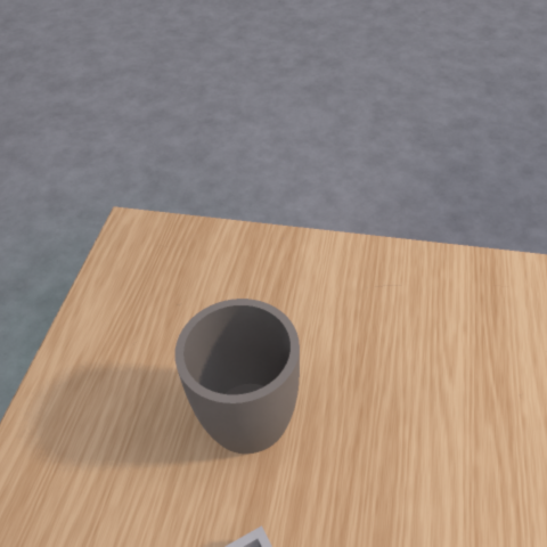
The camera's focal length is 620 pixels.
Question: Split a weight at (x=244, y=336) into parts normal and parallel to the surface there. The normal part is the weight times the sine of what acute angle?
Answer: 3 deg

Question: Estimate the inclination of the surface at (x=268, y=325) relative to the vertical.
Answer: 1 deg

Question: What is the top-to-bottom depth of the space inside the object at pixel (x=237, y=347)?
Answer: 6.0 centimeters

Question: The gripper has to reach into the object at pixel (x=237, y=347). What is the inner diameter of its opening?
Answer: 4.6 centimeters

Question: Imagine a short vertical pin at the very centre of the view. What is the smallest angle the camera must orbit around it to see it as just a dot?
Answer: 41 deg

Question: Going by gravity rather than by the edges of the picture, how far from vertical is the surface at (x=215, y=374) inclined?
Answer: 9 deg

